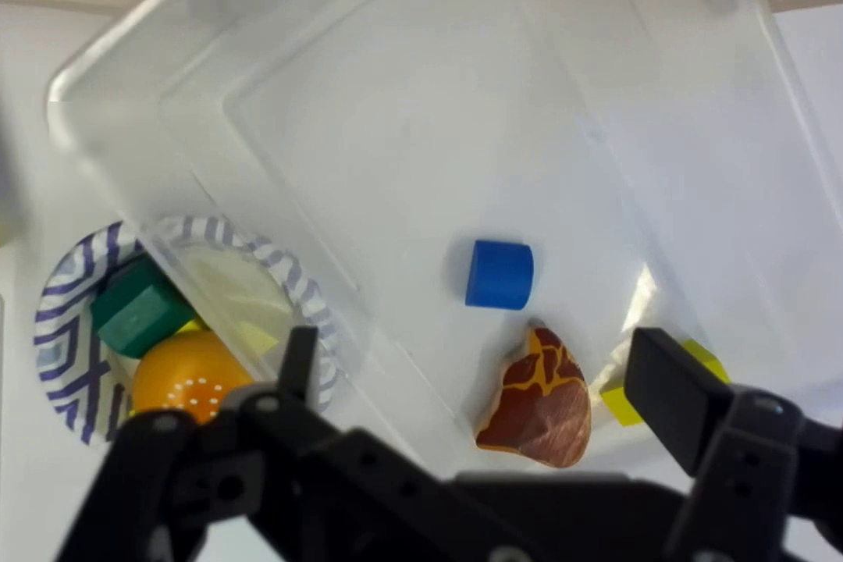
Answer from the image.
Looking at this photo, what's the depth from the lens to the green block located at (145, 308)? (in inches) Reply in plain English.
Seen from the camera, the green block located at (145, 308) lies at a depth of 10.8 in.
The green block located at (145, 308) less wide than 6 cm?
yes
